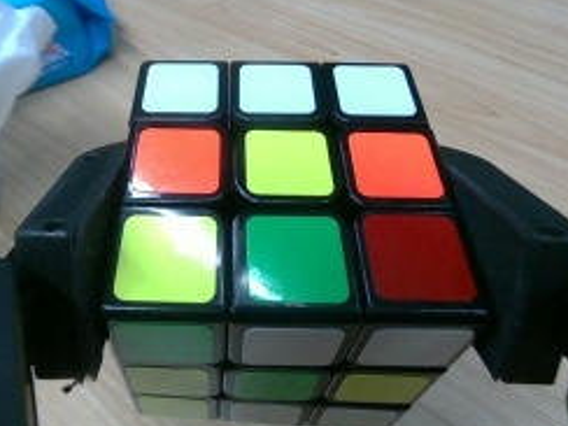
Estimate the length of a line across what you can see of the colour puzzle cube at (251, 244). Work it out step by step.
Real size: about 5.4 cm
Opposite edges: (116, 243), (467, 247)
Size in the image = sqrt((467 - 116)^2 + (247 - 243)^2) = 351 px
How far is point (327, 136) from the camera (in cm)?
9.1
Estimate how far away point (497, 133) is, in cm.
25.5
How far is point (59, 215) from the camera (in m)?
0.070
